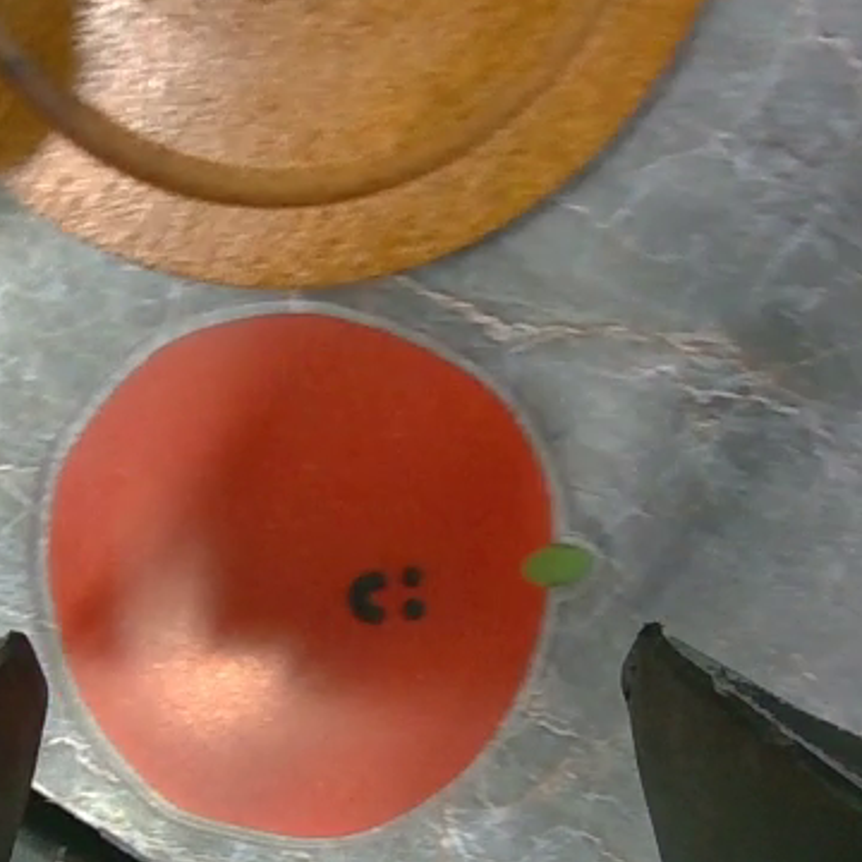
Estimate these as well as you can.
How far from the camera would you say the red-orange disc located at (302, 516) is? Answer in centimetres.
~15.4 cm
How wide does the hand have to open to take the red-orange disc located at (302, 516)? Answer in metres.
~0.077 m
